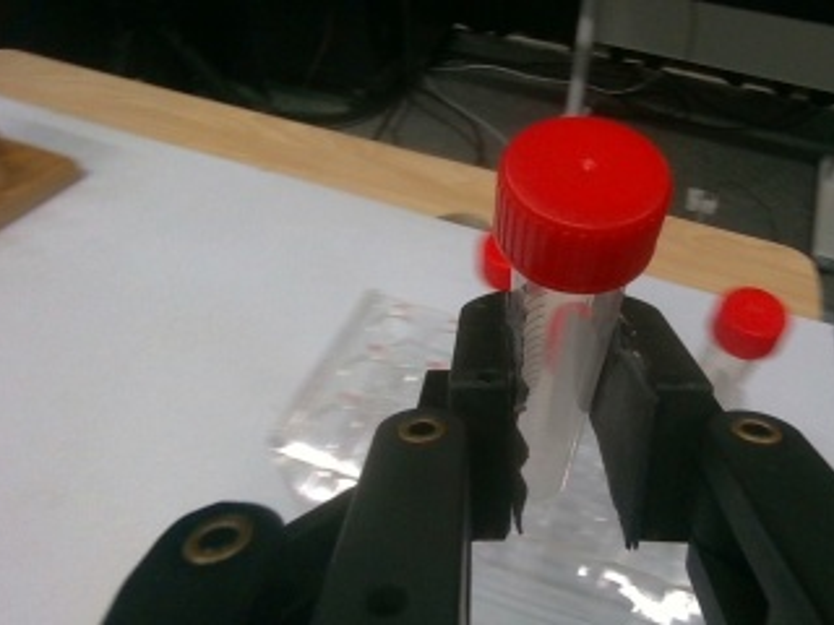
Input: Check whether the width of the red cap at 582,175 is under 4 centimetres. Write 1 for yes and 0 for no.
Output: 1
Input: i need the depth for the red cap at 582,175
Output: 5.4 centimetres
